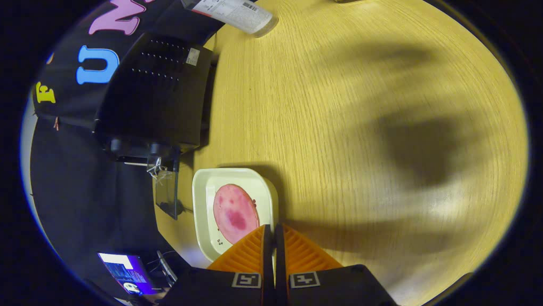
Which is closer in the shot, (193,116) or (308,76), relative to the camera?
(308,76)

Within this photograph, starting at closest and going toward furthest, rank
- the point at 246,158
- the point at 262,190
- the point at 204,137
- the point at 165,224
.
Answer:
the point at 262,190 < the point at 246,158 < the point at 204,137 < the point at 165,224

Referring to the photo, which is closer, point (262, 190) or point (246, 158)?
point (262, 190)

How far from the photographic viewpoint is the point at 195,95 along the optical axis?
26.7 cm

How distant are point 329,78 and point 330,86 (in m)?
0.01

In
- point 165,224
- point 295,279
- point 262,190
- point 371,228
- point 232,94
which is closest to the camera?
point 295,279

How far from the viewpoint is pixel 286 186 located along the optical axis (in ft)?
0.55

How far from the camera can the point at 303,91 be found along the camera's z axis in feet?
0.53

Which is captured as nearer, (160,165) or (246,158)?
(246,158)

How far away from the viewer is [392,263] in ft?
0.28

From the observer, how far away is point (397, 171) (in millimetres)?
100

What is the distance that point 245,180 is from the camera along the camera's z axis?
19.0cm

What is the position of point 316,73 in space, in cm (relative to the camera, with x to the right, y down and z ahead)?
(4.4, -9.0, 15.2)

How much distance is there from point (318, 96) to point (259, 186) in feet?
0.38

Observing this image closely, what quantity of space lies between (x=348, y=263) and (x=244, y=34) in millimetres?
422

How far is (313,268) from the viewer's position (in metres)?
0.07

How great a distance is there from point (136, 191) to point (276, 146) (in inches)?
37.37

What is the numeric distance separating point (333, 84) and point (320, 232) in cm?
15.2

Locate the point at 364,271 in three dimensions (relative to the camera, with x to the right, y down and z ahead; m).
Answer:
(0.045, 0.065, 0.056)

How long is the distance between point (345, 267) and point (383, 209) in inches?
2.48

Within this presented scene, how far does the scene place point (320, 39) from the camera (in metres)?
0.15

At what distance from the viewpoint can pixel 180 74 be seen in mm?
245

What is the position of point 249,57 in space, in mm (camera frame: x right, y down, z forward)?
(-35, -172, 235)
